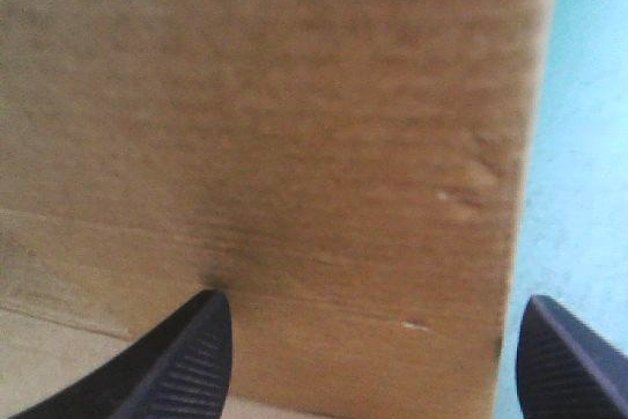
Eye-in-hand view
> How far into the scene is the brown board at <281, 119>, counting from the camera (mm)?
Around 78 mm.
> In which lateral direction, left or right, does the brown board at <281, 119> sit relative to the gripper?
Easy: left.
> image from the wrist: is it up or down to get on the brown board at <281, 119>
Up from the camera's view.
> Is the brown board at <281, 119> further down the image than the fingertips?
No.
